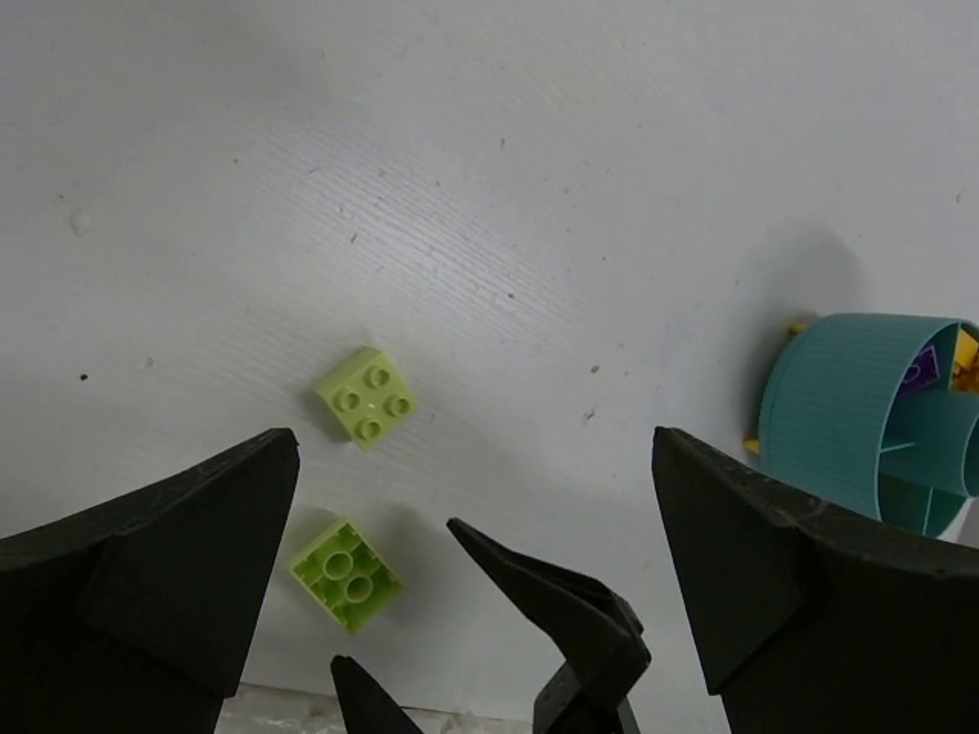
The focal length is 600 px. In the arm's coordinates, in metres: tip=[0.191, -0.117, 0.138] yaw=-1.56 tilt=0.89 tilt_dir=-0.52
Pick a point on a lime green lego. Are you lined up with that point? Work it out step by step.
Lime green lego: at (344, 574)
Going straight down, the gripper lands at: (331, 377)
Error right in the image ~ -0.001 m
Error up in the image ~ -0.085 m
Image right, in the arm's axes = (cos(yaw), sin(yaw)) = (cos(-1.56), sin(-1.56)) = (0.011, -1.000)
Image up, in the arm's axes = (-sin(yaw), cos(yaw)) = (1.000, 0.011)
Move = error right * image right + error up * image up = -0.001 * (0.011, -1.000) + (-0.085) * (1.000, 0.011) = (-0.085, 0.000) m
Target = tip + move = (0.191, -0.117) + (-0.085, 0.000) = (0.106, -0.117) m
Length of the move = sqrt((-0.085)**2 + 0.000**2) = 0.085 m
Lined up (within 0.02 m)? 0.085 >= 0.02, so no
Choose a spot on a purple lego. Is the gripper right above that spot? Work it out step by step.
Purple lego: at (923, 373)
Going straight down, the gripper lands at: (331, 377)
Error right in the image ~ 0.333 m
Error up in the image ~ -0.018 m
Image right, in the arm's axes = (cos(yaw), sin(yaw)) = (cos(-1.56), sin(-1.56)) = (0.011, -1.000)
Image up, in the arm's axes = (-sin(yaw), cos(yaw)) = (1.000, 0.011)
Move = error right * image right + error up * image up = 0.333 * (0.011, -1.000) + (-0.018) * (1.000, 0.011) = (-0.014, -0.333) m
Target = tip + move = (0.191, -0.117) + (-0.014, -0.333) = (0.177, -0.450) m
Length of the move = sqrt((-0.014)**2 + (-0.333)**2) = 0.333 m
Lined up (within 0.02 m)? 0.333 >= 0.02, so no
